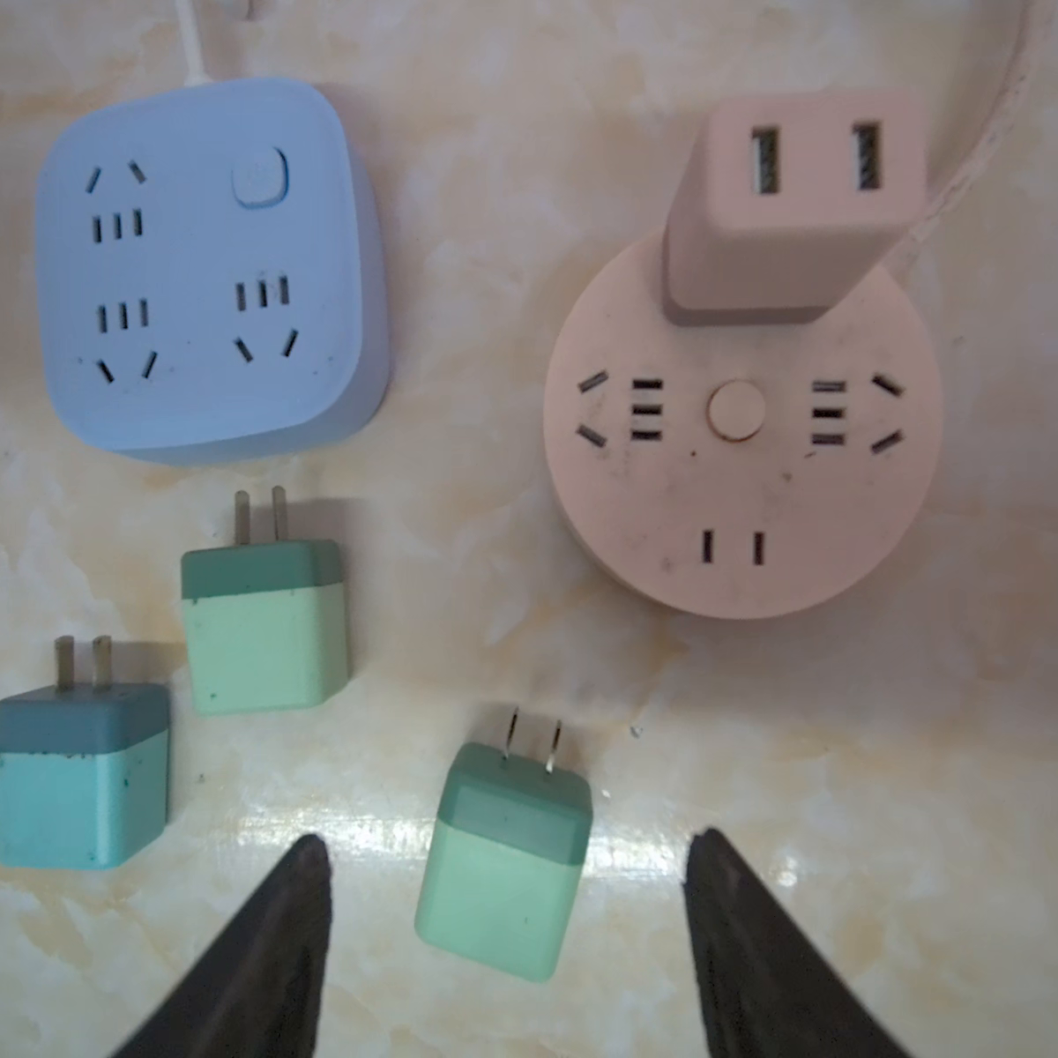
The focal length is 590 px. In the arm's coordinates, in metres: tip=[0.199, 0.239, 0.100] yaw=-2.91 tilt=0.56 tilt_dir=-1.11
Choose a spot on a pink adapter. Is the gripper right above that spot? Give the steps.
Pink adapter: at (793, 201)
Where the gripper would land: (537, 730)
Gap right in the picture: about 0.054 m
Gap up in the picture: about 0.108 m
Picture right, in the arm's axes = (cos(yaw), sin(yaw)) = (cos(-2.91), sin(-2.91)) = (-0.973, -0.230)
Picture up, in the arm's axes = (-sin(yaw), cos(yaw)) = (0.230, -0.973)
Move = gap right * picture right + gap up * picture up = 0.054 * (-0.973, -0.230) + 0.108 * (0.230, -0.973) = (-0.028, -0.118) m
Goal = tip + move = (0.199, 0.239) + (-0.028, -0.118) = (0.171, 0.121) m
Distance to move = sqrt((-0.028)^2 + (-0.118)^2) = 0.121 m
Lined up (within 0.02 m)? 0.121 >= 0.02, so no
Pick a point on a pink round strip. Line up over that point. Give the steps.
Pink round strip: at (742, 439)
Where the gripper would land: (537, 730)
Gap right in the picture: about 0.056 m
Gap up in the picture: about 0.076 m
Picture right, in the arm's axes = (cos(yaw), sin(yaw)) = (cos(-2.91), sin(-2.91)) = (-0.973, -0.230)
Picture up, in the arm's axes = (-sin(yaw), cos(yaw)) = (0.230, -0.973)
Move = gap right * picture right + gap up * picture up = 0.056 * (-0.973, -0.230) + 0.076 * (0.230, -0.973) = (-0.037, -0.087) m
Goal = tip + move = (0.199, 0.239) + (-0.037, -0.087) = (0.162, 0.152) m
Distance to move = sqrt((-0.037)^2 + (-0.087)^2) = 0.095 m
Lined up before the move (within 0.02 m)? 0.095 >= 0.02, so no
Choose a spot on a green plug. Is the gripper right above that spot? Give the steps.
Green plug: at (500, 880)
Where the gripper would land: (537, 730)
Gap right in the picture: about -0.008 m
Gap up in the picture: about -0.032 m
Picture right, in the arm's axes = (cos(yaw), sin(yaw)) = (cos(-2.91), sin(-2.91)) = (-0.973, -0.230)
Picture up, in the arm's axes = (-sin(yaw), cos(yaw)) = (0.230, -0.973)
Move = gap right * picture right + gap up * picture up = -0.008 * (-0.973, -0.230) + (-0.032) * (0.230, -0.973) = (0.000, 0.033) m
Goal = tip + move = (0.199, 0.239) + (0.000, 0.033) = (0.199, 0.272) m
Distance to move = sqrt(0.000^2 + 0.033^2) = 0.033 m
Lined up (within 0.02 m)? 0.033 >= 0.02, so no
